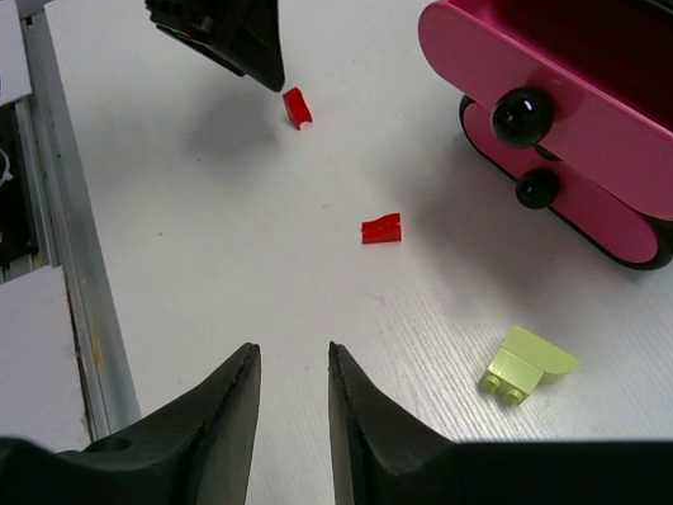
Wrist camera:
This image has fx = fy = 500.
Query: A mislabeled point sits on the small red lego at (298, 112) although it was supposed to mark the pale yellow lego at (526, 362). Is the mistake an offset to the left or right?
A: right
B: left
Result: B
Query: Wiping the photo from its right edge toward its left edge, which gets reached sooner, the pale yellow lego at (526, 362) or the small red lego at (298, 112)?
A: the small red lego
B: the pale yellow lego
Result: B
